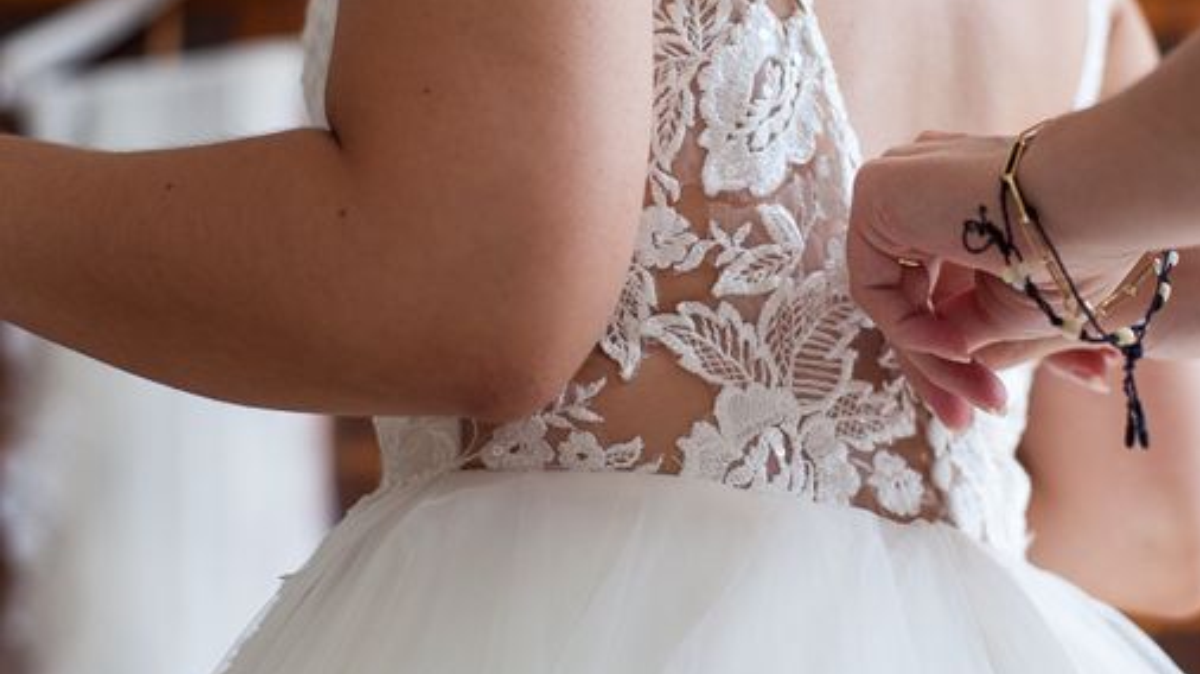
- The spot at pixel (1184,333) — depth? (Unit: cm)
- 128.2cm
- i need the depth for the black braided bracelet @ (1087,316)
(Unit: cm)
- 116.8cm
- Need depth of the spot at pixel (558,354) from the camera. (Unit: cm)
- 110.6cm
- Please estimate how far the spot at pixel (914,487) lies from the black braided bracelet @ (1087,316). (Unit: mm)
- 137mm
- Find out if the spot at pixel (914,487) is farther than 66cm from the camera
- Yes
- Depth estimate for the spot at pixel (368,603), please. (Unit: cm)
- 120.4cm
